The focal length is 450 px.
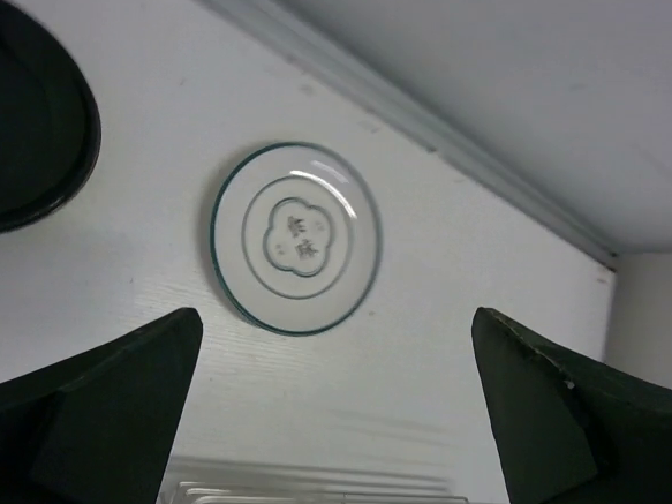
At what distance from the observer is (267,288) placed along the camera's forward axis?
0.409 metres

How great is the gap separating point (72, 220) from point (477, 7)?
1.236 feet

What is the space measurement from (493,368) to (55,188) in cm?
28.8

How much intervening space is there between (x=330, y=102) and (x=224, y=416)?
31.0cm

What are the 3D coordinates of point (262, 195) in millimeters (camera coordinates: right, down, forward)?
(-65, -50, 405)

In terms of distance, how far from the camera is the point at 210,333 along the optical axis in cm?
38.0

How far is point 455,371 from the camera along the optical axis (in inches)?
21.52

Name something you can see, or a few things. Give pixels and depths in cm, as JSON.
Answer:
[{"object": "black plate", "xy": [25, 135], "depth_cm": 28.3}]

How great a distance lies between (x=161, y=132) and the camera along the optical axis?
361 millimetres

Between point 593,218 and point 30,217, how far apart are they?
0.741 metres

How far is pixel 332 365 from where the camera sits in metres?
0.447

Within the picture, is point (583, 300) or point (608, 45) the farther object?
point (583, 300)

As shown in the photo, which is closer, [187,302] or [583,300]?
[187,302]

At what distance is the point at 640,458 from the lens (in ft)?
0.195

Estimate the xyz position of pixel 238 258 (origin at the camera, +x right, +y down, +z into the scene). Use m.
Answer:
(-0.084, 0.006, 0.393)

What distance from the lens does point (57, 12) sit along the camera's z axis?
0.324m

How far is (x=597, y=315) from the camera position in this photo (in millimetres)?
741

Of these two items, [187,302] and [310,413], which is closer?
[187,302]
